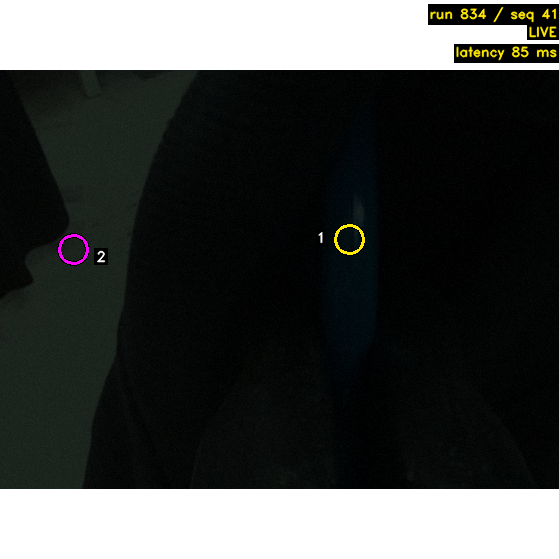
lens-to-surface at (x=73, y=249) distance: 1.012 m
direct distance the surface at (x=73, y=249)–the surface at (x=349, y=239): 1.022 m
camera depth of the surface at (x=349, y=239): 0.072 m
